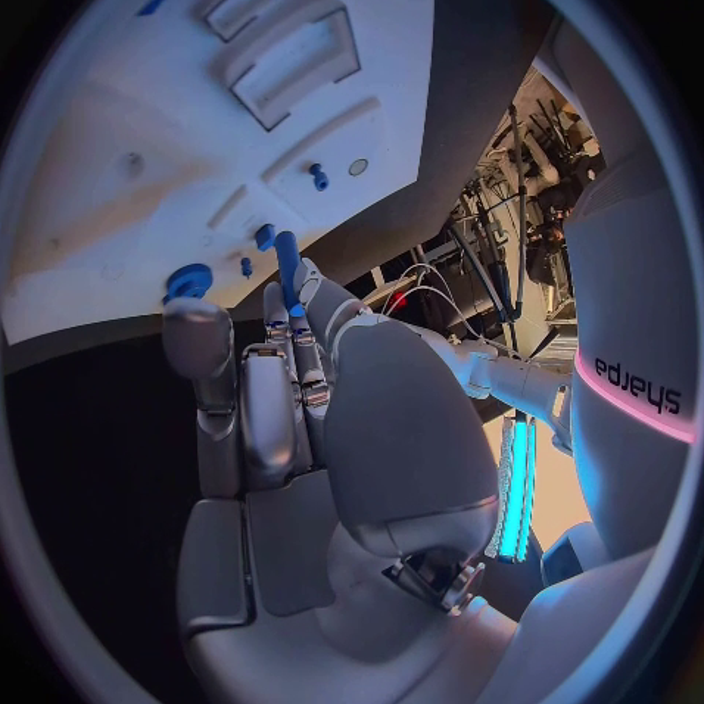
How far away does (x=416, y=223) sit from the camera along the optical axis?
1.427 ft

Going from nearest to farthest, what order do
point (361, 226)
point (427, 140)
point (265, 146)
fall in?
point (265, 146)
point (427, 140)
point (361, 226)

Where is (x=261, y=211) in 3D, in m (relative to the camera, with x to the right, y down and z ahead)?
(-0.094, -0.118, 0.175)

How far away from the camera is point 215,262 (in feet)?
0.693

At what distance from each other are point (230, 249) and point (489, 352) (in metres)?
0.514

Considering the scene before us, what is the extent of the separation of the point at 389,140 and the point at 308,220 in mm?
128

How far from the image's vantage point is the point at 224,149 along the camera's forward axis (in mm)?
95

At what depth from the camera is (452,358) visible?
1.237ft

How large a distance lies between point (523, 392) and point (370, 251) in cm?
45.8

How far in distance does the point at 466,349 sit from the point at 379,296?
1324mm

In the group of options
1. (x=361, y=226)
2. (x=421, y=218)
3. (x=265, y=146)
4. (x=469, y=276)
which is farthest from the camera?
(x=469, y=276)

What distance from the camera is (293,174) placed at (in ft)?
0.493

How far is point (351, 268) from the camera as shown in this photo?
0.563 metres

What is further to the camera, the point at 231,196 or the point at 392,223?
the point at 392,223

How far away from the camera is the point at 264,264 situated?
292 millimetres

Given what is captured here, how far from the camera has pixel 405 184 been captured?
0.257 metres

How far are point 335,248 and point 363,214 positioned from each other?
0.323ft

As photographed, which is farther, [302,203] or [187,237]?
[302,203]

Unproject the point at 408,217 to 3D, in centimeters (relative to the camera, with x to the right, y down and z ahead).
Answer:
(12.5, -23.5, 38.7)

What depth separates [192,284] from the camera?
0.194 meters

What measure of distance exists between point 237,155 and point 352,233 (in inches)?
10.63

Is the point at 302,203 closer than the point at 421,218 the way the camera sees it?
Yes

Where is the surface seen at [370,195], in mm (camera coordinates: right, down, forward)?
(27, -177, 247)
